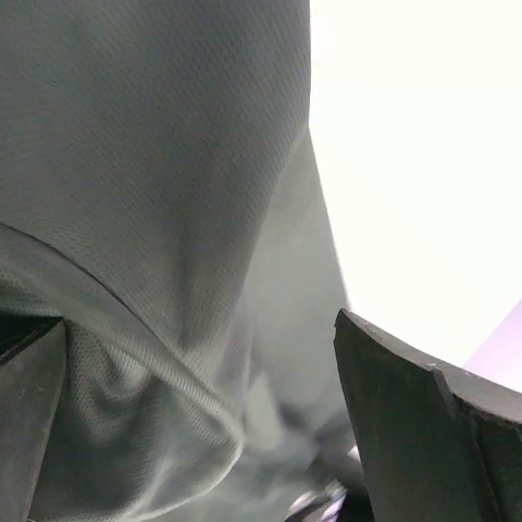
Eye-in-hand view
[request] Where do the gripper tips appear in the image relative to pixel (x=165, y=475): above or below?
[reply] above
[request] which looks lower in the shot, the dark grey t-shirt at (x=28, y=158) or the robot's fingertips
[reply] the robot's fingertips
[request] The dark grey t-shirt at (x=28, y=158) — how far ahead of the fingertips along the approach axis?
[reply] 0.012 metres
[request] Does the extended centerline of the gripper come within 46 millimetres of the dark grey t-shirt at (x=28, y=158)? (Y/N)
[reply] N
